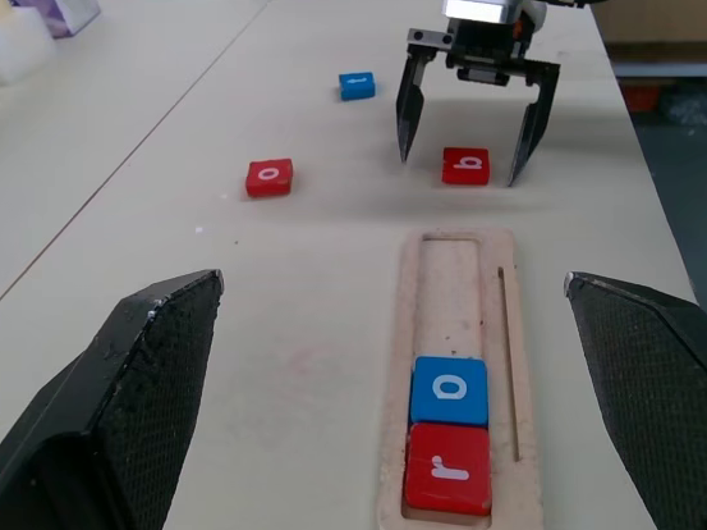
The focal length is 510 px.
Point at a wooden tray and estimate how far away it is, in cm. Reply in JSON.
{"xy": [458, 292], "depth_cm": 25.3}
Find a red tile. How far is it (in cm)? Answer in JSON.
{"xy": [449, 456], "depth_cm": 18.8}
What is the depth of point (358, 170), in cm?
34.2
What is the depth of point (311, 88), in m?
0.441
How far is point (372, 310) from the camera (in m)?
0.249
